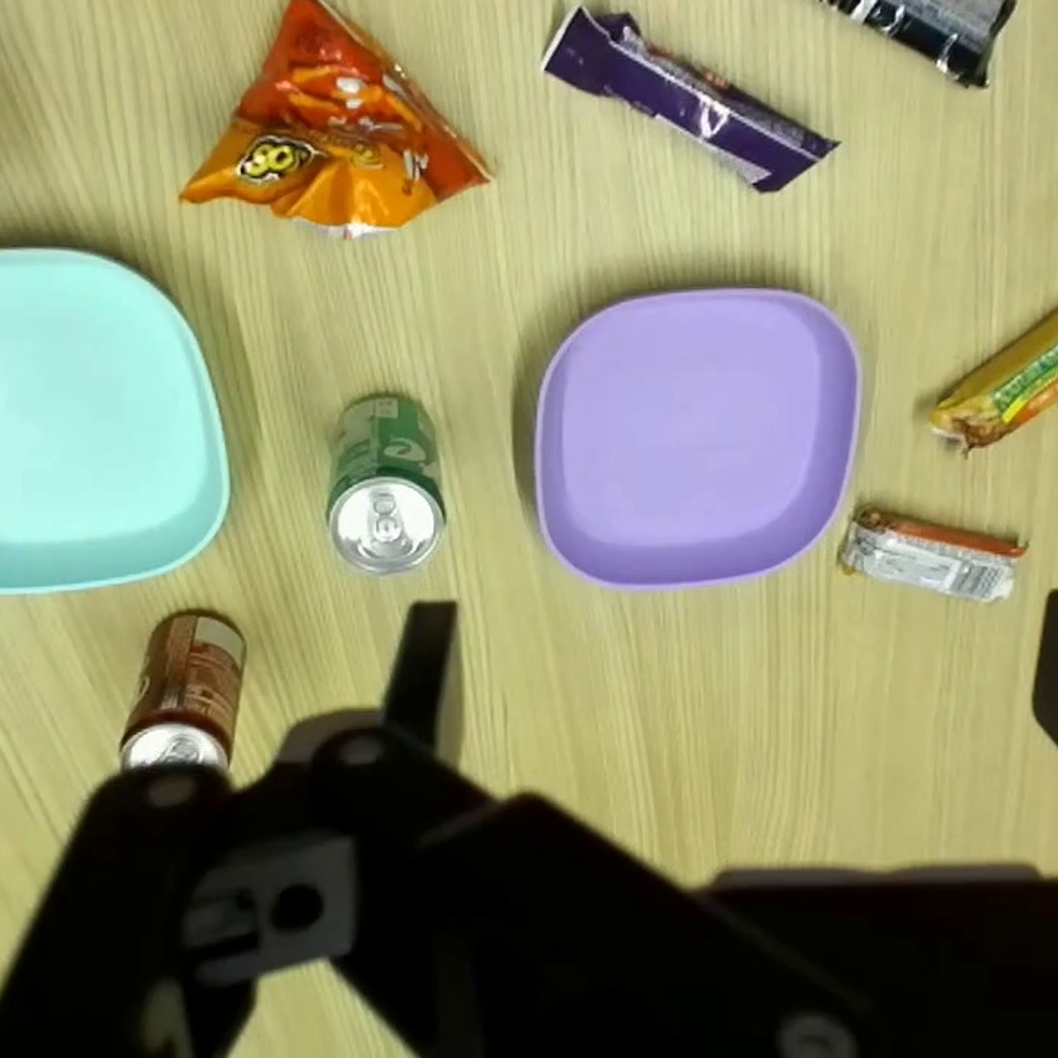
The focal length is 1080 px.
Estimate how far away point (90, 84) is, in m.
0.489
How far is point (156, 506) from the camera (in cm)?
59.2
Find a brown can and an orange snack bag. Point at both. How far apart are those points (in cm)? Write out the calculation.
Brown can: pixel (193, 669), depth ~ 58.7 cm
Orange snack bag: pixel (332, 124), depth ~ 46.6 cm
Offset in the image plane ~ 27.1 cm
Depth offset = 58.7 - 46.6 = 12.1 cm
Distance = sqrt(offset in the image plane**2 + depth offset**2) = sqrt(27.1**2 + 12.1**2) = 29.7 cm
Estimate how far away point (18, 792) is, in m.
0.686
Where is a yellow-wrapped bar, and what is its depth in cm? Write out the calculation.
Position in the image: (1038, 368)
Opposite edges: (1013, 339), (1057, 401)
Apparent size = sqrt((1057 - 1013)**2 + (401 - 339)**2) = 76 px
True size ~ 4.4 cm
Depth = focal length * true size / apparent size = 1080 * 4.4 / 76 = 62.5 cm
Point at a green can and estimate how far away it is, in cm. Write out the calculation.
Position in the image: (385, 448)
Opposite edges: (331, 484), (440, 484)
Apparent size = 440 - 331 = 109 px
True size ~ 5.1 cm
Depth = focal length * true size / apparent size = 1080 * 5.1 / 109 = 50.5 cm
